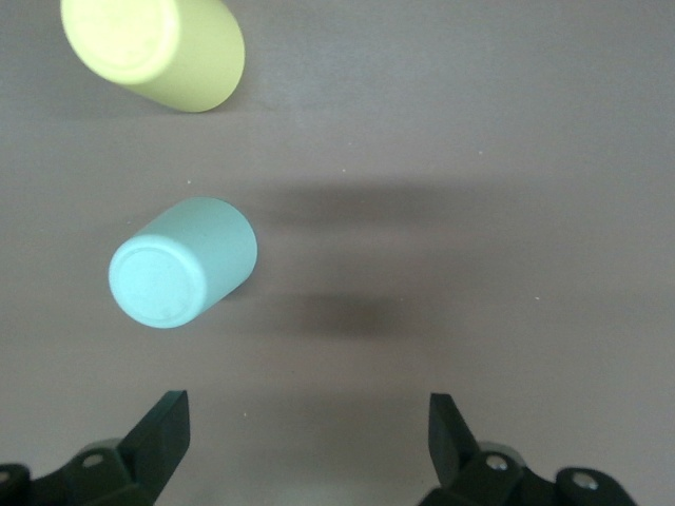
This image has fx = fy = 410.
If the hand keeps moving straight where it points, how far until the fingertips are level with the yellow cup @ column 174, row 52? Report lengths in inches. 2.0in or so.
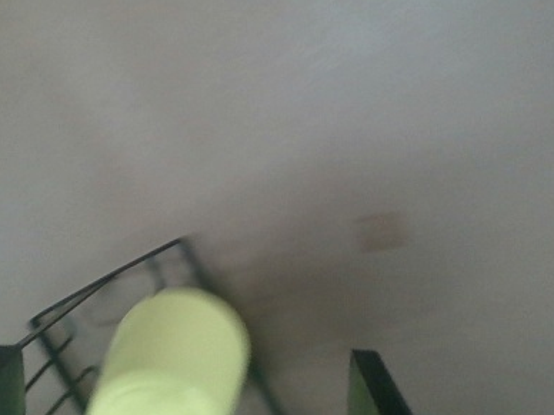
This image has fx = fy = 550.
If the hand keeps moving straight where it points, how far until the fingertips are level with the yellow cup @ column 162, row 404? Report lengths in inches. 2.5in or so.
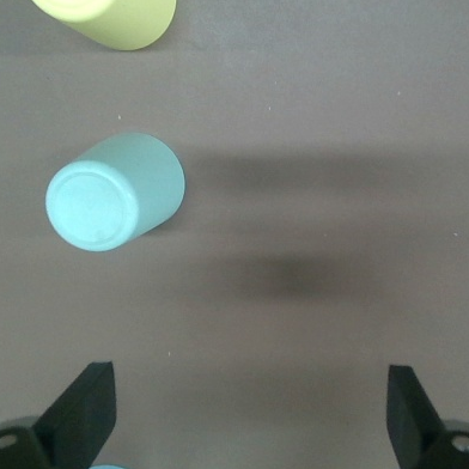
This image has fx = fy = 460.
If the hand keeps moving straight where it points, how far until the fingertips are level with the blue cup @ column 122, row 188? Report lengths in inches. 4.5in or so.
